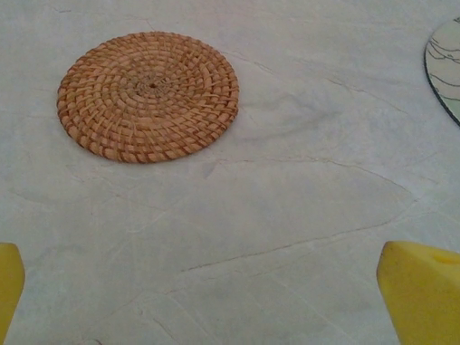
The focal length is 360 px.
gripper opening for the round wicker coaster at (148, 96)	10.5 cm
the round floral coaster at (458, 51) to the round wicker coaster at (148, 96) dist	21.5 cm
